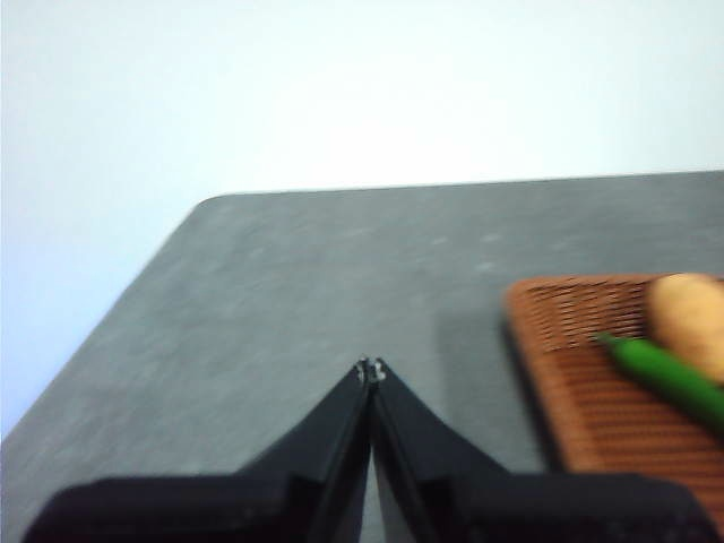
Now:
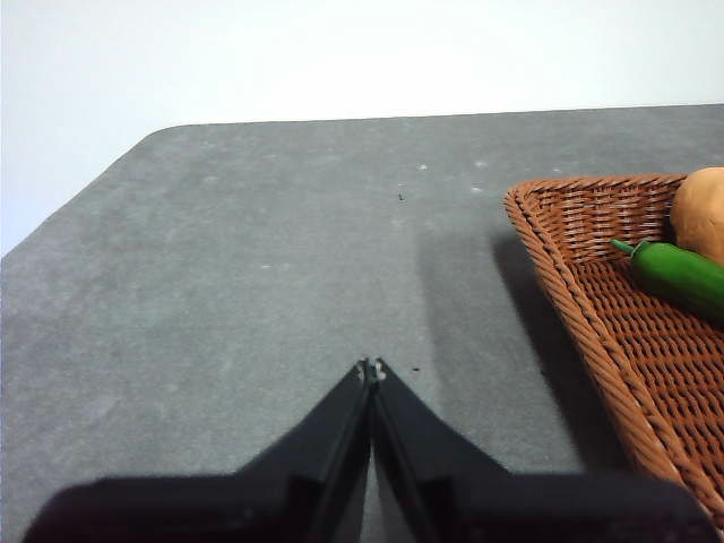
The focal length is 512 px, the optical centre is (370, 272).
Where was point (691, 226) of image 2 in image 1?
[661, 325]
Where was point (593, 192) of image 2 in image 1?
[582, 289]
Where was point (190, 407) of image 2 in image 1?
hidden
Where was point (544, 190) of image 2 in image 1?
[539, 288]
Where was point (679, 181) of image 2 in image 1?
[655, 280]
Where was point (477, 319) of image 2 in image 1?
[485, 398]
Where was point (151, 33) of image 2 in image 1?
[202, 118]
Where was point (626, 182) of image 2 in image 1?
[611, 280]
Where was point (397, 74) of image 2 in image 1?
[417, 149]
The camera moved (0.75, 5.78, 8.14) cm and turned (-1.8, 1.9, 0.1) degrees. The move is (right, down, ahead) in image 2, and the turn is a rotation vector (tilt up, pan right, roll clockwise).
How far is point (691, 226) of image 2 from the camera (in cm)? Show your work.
In image 1: (661, 325)
Lens distortion: small
Without the rotation = (661, 325) rotated by (1.8, -1.9, -0.1) degrees = (638, 308)
Shift in y = 308 - 226 = 82 px
Pixels from centre = 308 - 272 = 36 px
Depth = (focal length * move down - pixels from centre * move ahead) / shift = (512 * 5.78 - 36 * 8.14) / 82 = (2959.36 - 293.04) / 82 = 2666.32 / 82 = 32.5 cm
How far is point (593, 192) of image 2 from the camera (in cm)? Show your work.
In image 1: (582, 289)
Lens distortion: small
Without the rotation = (582, 289) rotated by (1.8, -1.9, -0.1) degrees = (562, 272)
Shift in y = 272 - 192 = 80 px
Pixels from centre = 272 - 272 = 0 px
Depth = (focal length * move down - pixels from centre * move ahead) / shift = (512 * 5.78 - 0 * 8.14) / 80 = (2959.36 - 0) / 80 = 2959.36 / 80 = 37.0 cm
